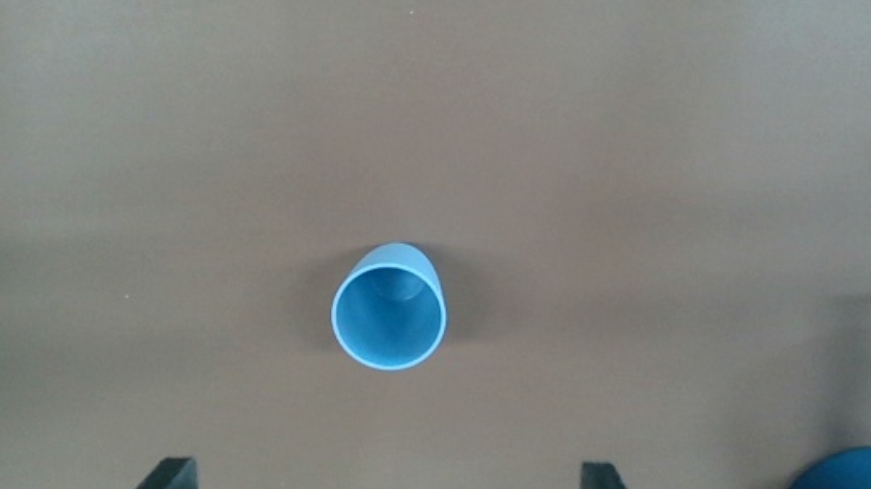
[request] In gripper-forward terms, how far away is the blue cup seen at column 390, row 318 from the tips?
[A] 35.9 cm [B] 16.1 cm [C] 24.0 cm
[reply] A
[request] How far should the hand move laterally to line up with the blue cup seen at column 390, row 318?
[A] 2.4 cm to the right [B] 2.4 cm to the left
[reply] B
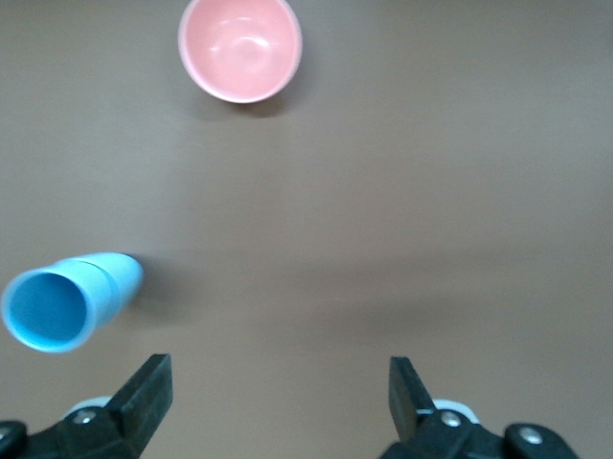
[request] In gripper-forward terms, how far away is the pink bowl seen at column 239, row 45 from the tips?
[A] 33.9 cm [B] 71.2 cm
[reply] A
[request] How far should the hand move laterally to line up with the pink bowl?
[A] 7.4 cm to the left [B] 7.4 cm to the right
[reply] A
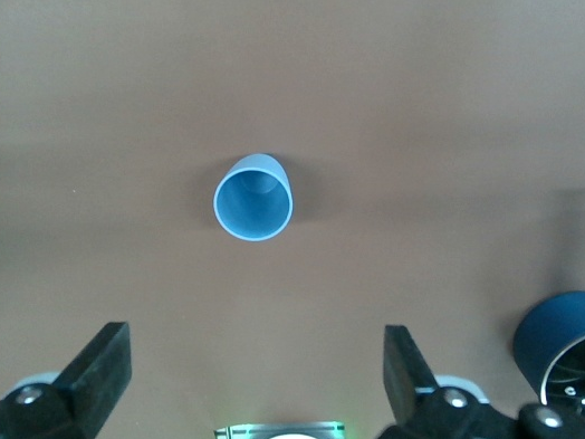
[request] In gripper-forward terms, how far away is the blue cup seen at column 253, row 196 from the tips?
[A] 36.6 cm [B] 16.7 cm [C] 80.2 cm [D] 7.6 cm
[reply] A
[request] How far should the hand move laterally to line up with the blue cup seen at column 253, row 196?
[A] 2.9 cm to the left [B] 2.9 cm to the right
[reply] A
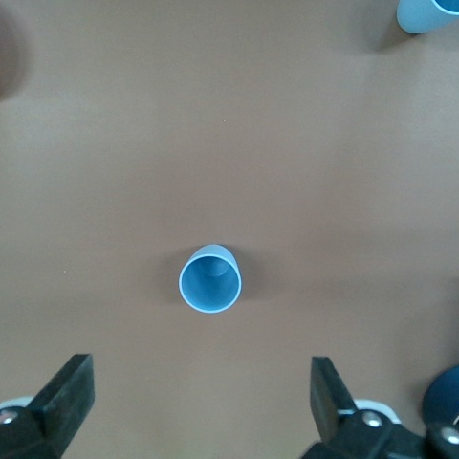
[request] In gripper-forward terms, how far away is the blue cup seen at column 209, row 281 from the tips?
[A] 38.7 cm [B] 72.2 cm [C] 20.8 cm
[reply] A
